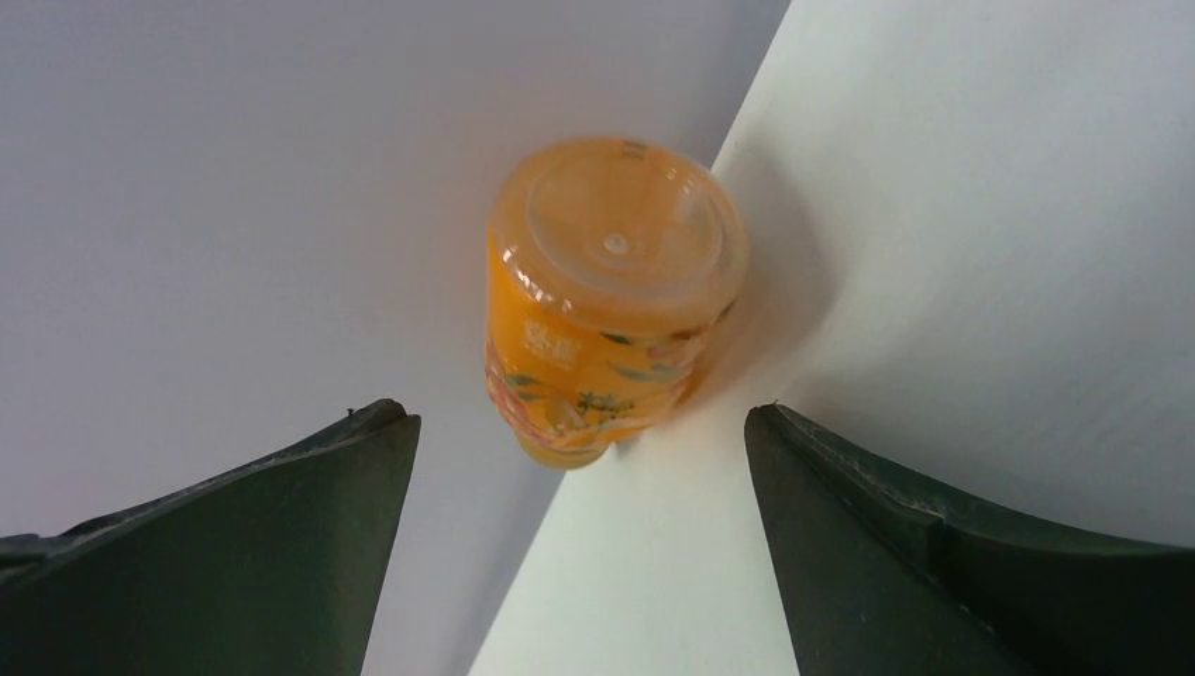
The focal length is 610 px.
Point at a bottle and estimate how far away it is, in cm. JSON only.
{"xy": [616, 254], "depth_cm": 14.2}
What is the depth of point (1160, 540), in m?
0.08
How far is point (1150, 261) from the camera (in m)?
0.09
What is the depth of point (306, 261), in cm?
19.1
